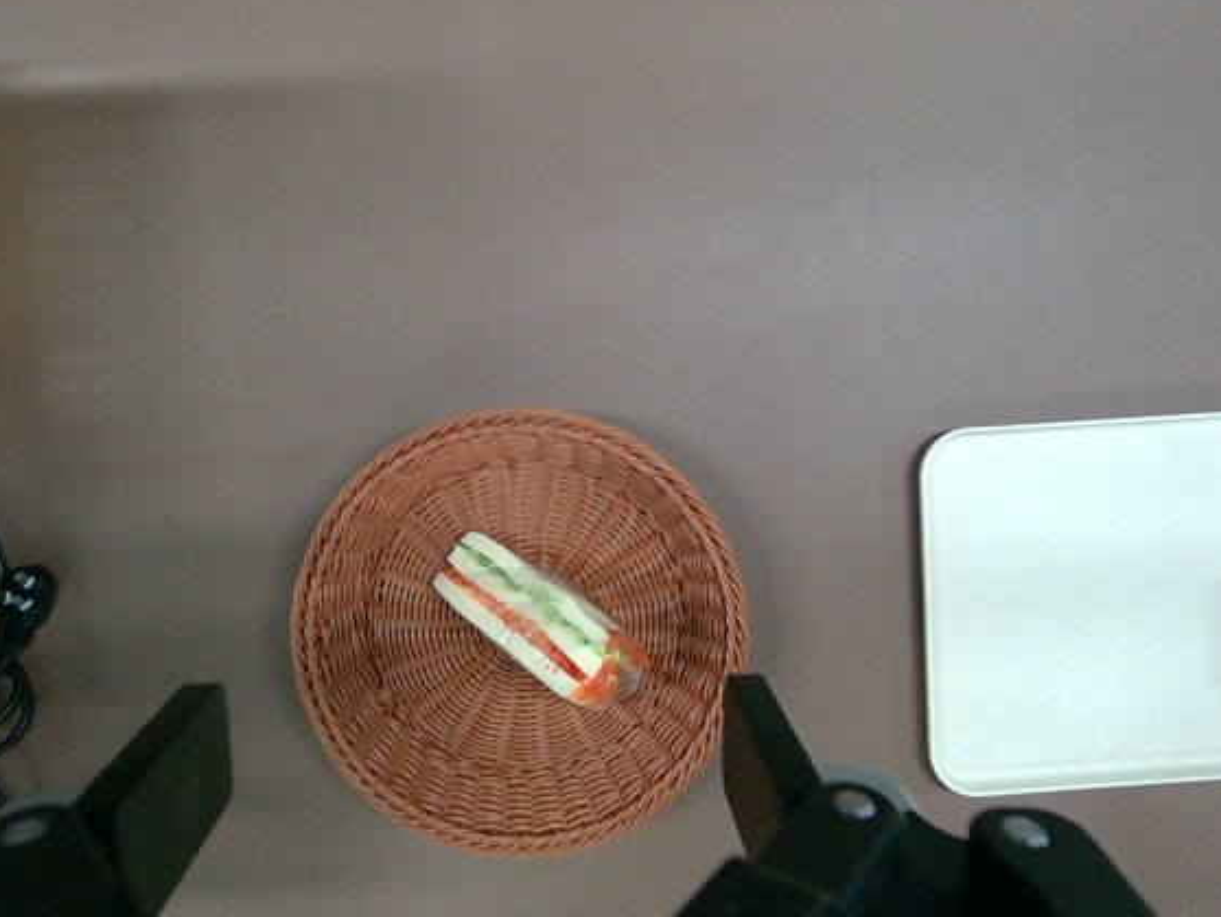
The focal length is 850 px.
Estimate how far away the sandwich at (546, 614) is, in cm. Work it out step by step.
Real span ≈ 5.2 cm
Opposite edges: (512, 658), (568, 588)
Span in the image = sqrt((568 - 512)^2 + (658 - 588)^2) = 90 px
Depth = focal length * real span / span in the image = 850 * 5.2 / 90 = 49.1 cm
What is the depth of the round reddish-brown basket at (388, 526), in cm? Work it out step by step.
Real span ≈ 28.9 cm
Opposite edges: (452, 844), (583, 417)
Span in the image = sqrt((583 - 452)^2 + (844 - 417)^2) = 447 px
Depth = focal length * real span / span in the image = 850 * 28.9 / 447 = 55.0 cm
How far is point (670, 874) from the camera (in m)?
0.608
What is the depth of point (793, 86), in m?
0.584
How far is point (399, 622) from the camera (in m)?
0.584
